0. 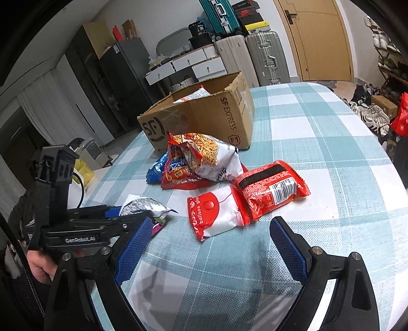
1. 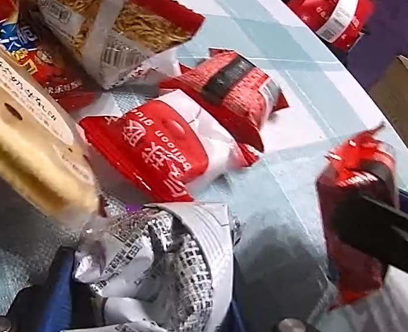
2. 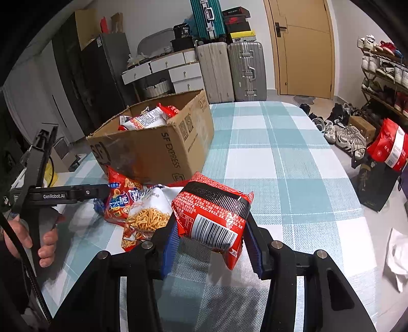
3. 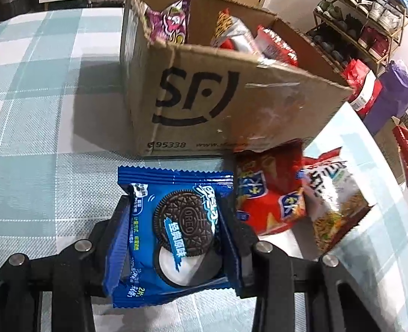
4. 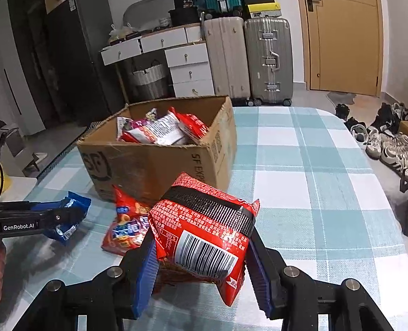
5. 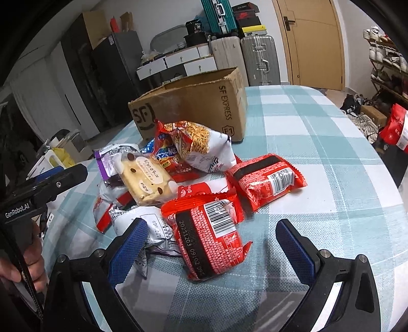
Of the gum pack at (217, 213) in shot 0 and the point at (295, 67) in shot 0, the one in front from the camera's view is the gum pack at (217, 213) in shot 0.
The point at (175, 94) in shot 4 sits 1.798m from the camera.
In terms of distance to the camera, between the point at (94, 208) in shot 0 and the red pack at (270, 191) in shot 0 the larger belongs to the point at (94, 208) in shot 0.
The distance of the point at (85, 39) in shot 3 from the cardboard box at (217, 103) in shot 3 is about 0.244m.
